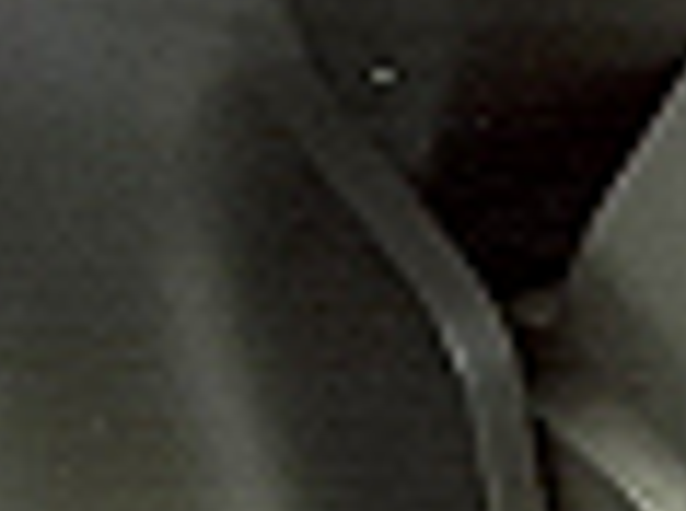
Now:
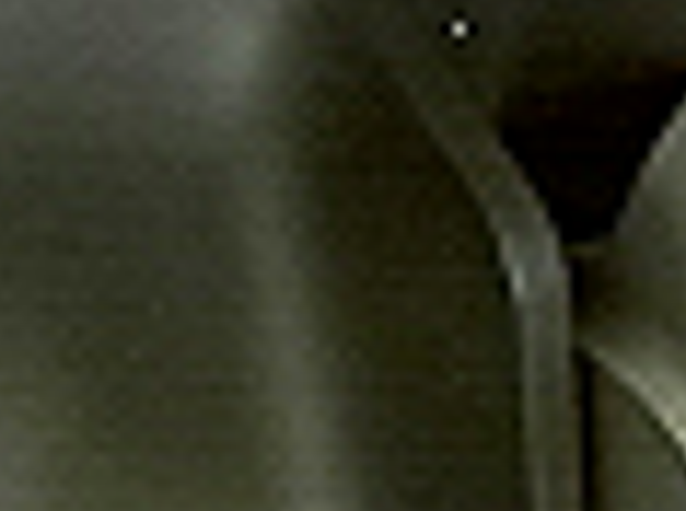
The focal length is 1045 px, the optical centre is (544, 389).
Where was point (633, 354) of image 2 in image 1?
[588, 424]
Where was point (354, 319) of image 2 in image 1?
[304, 407]
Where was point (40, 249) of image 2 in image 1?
out of view
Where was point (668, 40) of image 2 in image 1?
[604, 55]
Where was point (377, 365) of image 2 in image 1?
[333, 452]
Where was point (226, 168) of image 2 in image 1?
[154, 269]
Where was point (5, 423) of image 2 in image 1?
out of view
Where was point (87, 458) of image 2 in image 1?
out of view
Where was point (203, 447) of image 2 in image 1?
out of view
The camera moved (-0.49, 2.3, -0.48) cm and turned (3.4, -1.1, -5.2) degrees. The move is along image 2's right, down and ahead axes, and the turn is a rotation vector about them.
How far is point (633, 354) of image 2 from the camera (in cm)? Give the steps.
Match in image 1: (588, 424)
Lens distortion: small
Corrected for the turn = (588, 424) rotated by (-3.4, 1.1, 5.2) degrees = (602, 491)
Shift in y = 491 - 354 = 137 px
Pixels from centre = 491 - 389 = 102 px
Depth = (focal length * move down - pixels from centre * move ahead) / shift = (1045 * 2.3 - 102 * (-0.48)) / 137 = (2403.5 - (-48.96)) / 137 = 2452.46 / 137 = 17.9 cm
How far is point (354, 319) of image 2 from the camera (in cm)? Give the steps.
Match in image 1: (304, 407)
Lens distortion: small
Corrected for the turn = (304, 407) rotated by (-3.4, 1.1, 5.2) degrees = (321, 448)
Shift in y = 448 - 319 = 129 px
Pixels from centre = 448 - 389 = 59 px
Depth = (focal length * move down - pixels from centre * move ahead) / shift = (1045 * 2.3 - 59 * (-0.48)) / 129 = (2403.5 - (-28.32)) / 129 = 2431.82 / 129 = 18.9 cm
